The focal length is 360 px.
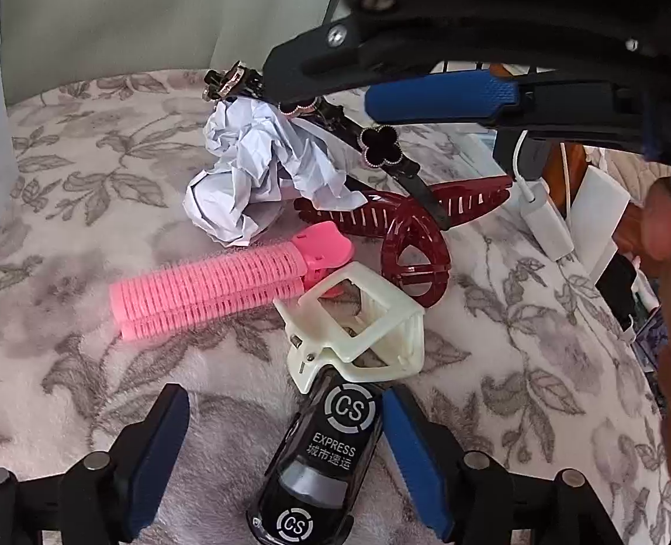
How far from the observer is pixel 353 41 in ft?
0.214

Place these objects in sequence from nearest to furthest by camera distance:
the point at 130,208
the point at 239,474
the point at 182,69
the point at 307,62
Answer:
the point at 307,62 → the point at 239,474 → the point at 130,208 → the point at 182,69

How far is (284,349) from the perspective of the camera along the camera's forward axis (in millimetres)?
146

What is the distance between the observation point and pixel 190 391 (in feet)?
0.402

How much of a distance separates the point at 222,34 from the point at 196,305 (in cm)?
30.0

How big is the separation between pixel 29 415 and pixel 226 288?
0.098 meters

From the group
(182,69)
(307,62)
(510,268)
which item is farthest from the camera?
(182,69)

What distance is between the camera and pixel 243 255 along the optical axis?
14.5 centimetres

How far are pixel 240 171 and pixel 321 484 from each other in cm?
11.5

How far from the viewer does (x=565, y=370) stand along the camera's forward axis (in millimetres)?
184

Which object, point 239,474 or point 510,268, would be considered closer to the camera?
point 239,474

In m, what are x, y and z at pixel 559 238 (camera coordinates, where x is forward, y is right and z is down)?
(0.252, 0.185, -0.030)

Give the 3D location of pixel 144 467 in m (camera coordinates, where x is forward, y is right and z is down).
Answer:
(0.064, -0.042, 0.044)

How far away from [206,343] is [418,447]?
3.73 inches

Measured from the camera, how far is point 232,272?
0.138 meters

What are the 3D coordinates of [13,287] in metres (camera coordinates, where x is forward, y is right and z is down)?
(0.124, -0.158, 0.004)

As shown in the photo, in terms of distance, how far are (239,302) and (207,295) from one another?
1.6cm

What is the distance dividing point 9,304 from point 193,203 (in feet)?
0.349

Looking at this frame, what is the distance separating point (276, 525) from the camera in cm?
8.9

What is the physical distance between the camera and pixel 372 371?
0.121 m

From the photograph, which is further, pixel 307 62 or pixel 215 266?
pixel 215 266

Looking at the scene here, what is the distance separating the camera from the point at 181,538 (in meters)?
0.086

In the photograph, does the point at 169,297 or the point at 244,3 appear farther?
the point at 244,3
